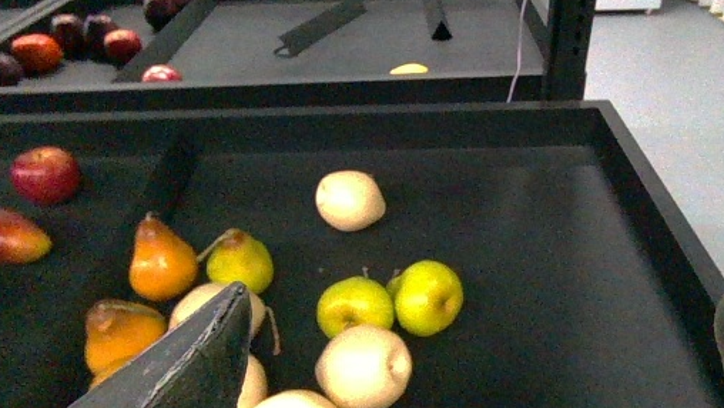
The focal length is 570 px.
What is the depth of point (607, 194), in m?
0.802
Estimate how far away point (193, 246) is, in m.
0.739
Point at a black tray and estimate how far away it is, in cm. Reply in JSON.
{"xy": [650, 258], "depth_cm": 69.3}
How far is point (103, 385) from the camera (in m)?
0.071
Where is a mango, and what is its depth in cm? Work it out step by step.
Position in the image: (9, 234)
Edges: (16, 211), (16, 263)
Size in the image = 263 - 211 = 52 px
True size ≈ 6.3 cm
Depth = focal length * true size / size in the image = 570 * 6.3 / 52 = 69.1 cm
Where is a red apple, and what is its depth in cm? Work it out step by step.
Position in the image: (44, 174)
Edges: (37, 148), (55, 202)
Size in the image = sqrt((55 - 37)^2 + (202 - 148)^2) = 57 px
True size ≈ 7.9 cm
Depth = focal length * true size / size in the image = 570 * 7.9 / 57 = 79.0 cm
